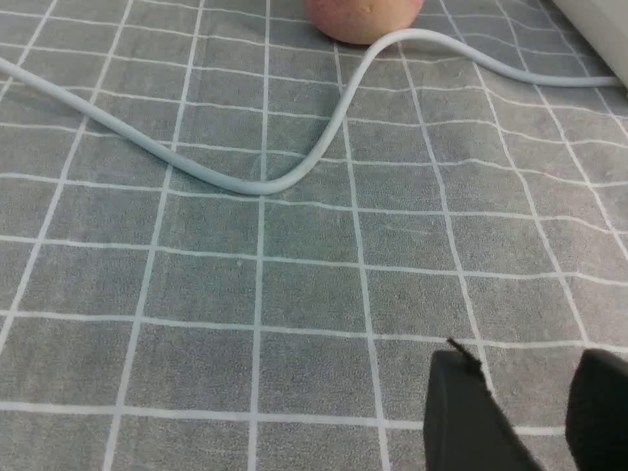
**Question:** When you look at this picture and think about how far things are from the camera, which would you say is nearer, the point at (326, 422) or the point at (347, 248)?
**Answer:** the point at (326, 422)

**Question:** how far past the point at (184, 451) is the point at (321, 245), depth-wise
**Answer:** 81 millimeters

**Question:** Give me the range from the camera to the point at (465, 348).
**Answer:** 251 millimeters

